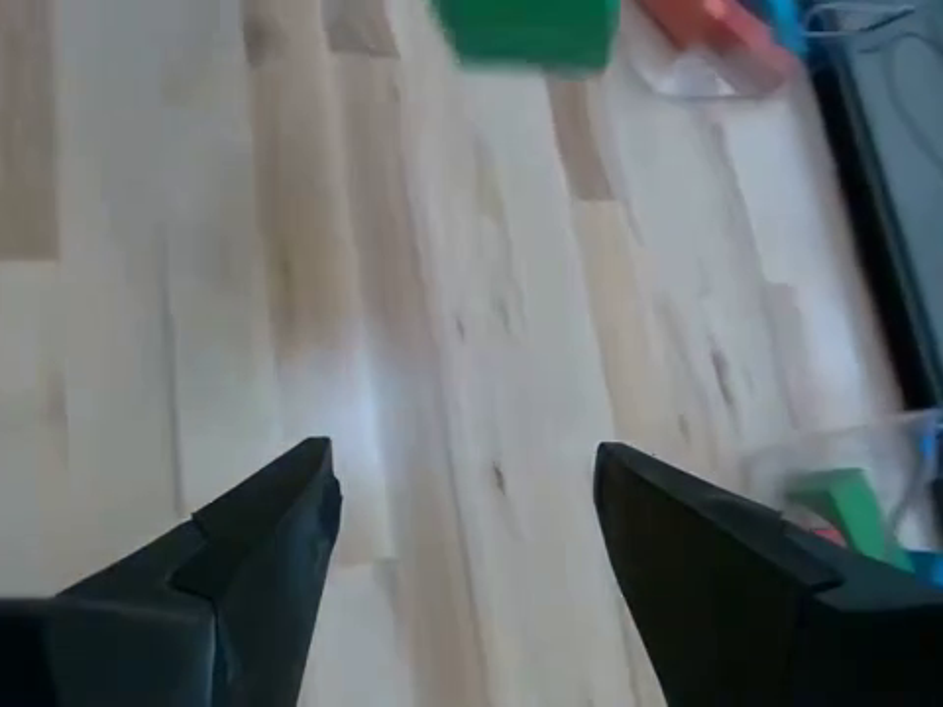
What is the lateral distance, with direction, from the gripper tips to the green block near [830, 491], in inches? Right: 8.4 inches.
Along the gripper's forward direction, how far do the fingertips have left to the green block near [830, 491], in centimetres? Approximately 19.9 centimetres.
